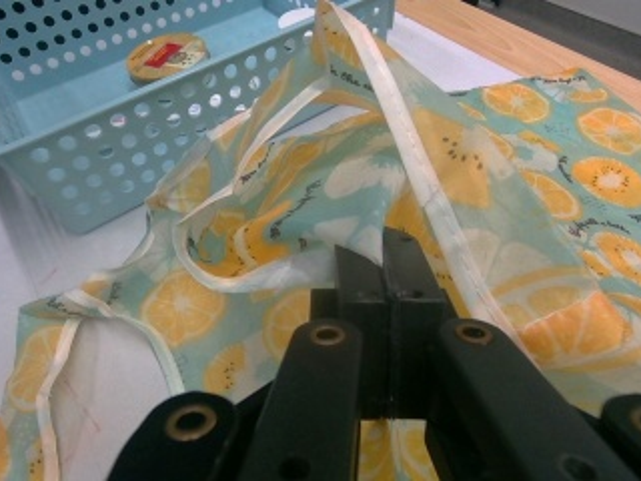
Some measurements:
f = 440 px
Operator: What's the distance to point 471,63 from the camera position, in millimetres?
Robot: 385 millimetres
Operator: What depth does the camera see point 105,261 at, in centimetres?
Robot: 28.2 centimetres
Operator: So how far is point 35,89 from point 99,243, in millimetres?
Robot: 205 millimetres
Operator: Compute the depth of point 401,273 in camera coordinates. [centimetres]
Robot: 8.8 centimetres
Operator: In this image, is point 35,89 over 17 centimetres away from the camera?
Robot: Yes
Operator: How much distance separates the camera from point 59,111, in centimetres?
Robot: 38.3 centimetres
